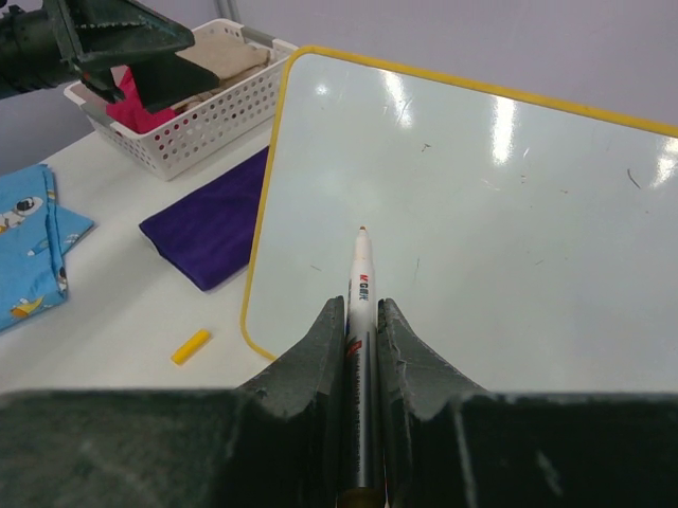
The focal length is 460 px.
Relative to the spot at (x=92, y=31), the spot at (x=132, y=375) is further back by 0.116 metres.
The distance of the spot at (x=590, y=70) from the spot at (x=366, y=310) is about 0.586 metres.
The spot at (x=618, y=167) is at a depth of 0.264 metres.
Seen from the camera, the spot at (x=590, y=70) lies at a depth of 0.568 metres.
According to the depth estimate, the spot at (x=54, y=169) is 0.705 metres from the camera.
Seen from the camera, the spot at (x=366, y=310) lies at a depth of 0.145 metres.
